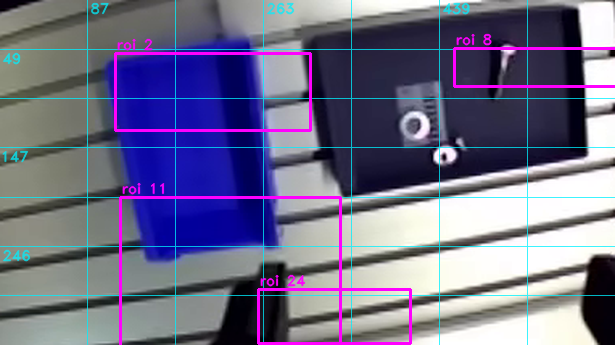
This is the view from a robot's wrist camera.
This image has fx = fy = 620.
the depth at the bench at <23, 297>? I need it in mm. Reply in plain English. Around 541mm.
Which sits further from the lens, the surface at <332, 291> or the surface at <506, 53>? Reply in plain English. The surface at <332, 291> is the more distant one.
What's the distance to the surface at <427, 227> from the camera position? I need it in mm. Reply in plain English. The camera is 526mm from the surface at <427, 227>.
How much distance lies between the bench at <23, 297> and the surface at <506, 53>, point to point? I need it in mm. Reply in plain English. Straight line: 484mm.
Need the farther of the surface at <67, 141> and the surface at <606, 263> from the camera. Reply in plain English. The surface at <67, 141> is deeper.
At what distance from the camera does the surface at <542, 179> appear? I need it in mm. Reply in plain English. Maybe 516mm.
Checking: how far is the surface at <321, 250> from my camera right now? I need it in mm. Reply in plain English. I'd say 531mm.
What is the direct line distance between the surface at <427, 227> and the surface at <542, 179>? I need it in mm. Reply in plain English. Approximately 111mm.
